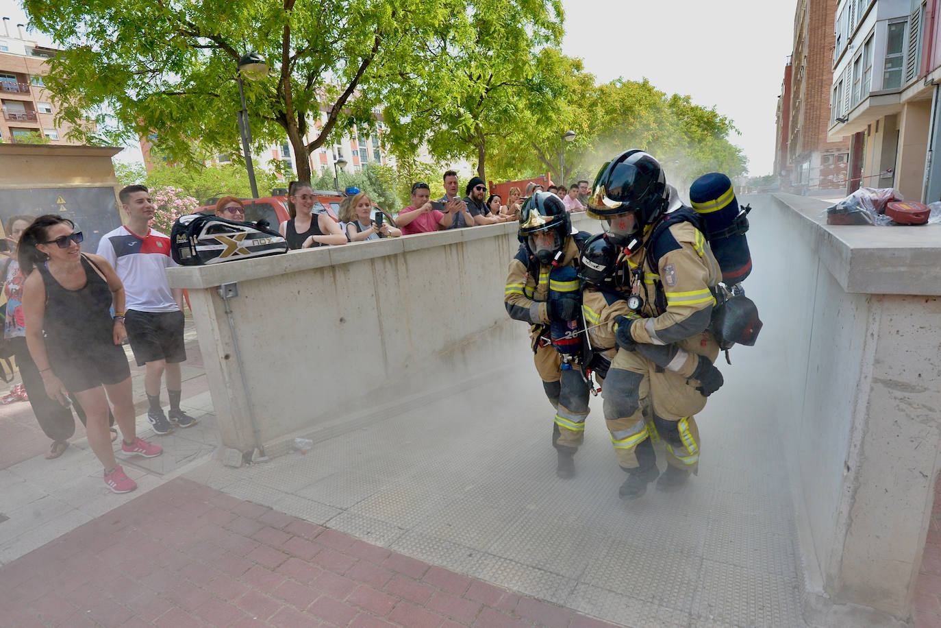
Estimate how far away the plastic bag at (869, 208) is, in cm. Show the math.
Opposite edges: (826, 219), (891, 219)
Actual span ≈ 31.8 cm
Span in pixels = 891 − 826 = 65 px
Focal length ≈ 510 px
Depth = focal length × actual span ÷ span in pixels = 510 × 31.8 ÷ 65 = 249.5 cm
